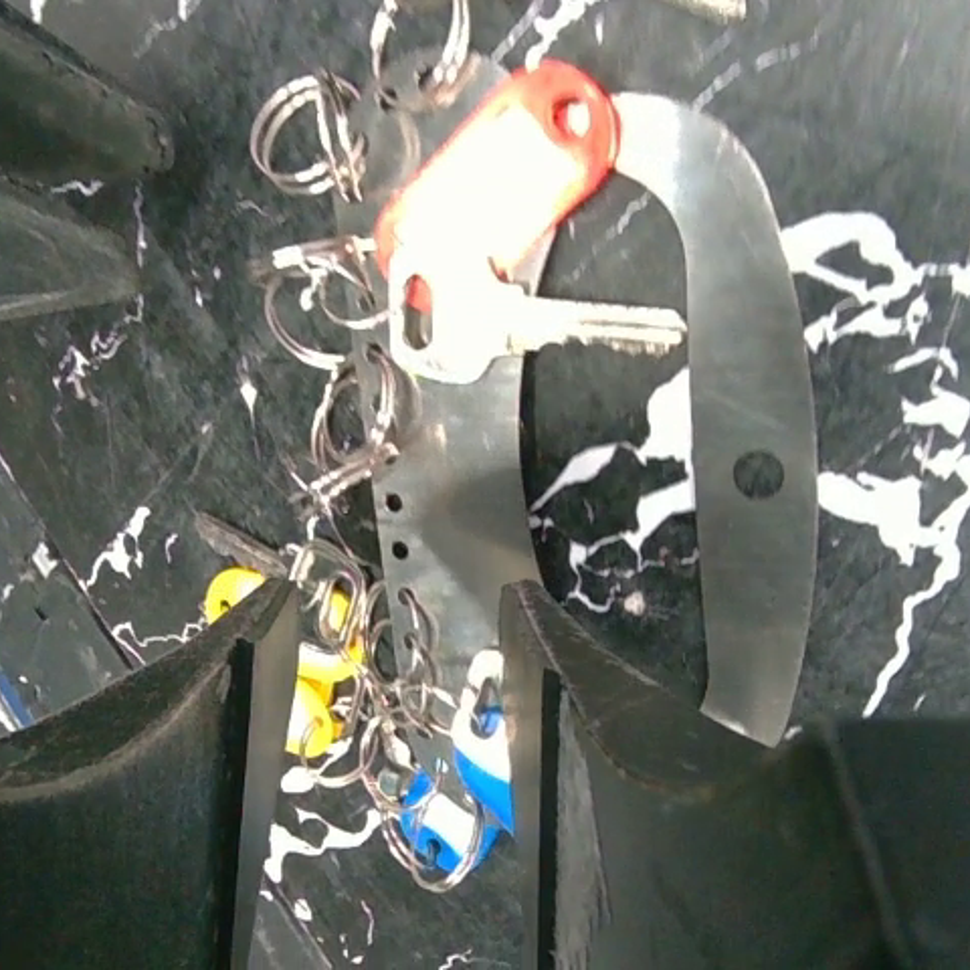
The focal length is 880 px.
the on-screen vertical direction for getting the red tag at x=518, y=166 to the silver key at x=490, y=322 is down
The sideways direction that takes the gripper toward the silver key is right.
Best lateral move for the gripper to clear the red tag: left.
